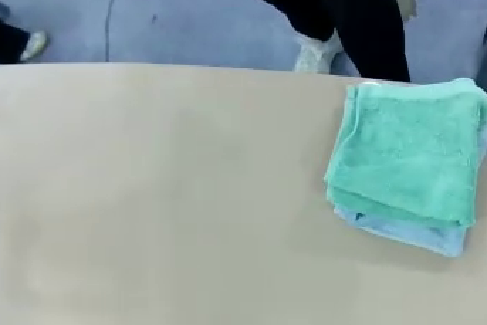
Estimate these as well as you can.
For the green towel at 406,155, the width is 16.4 centimeters.
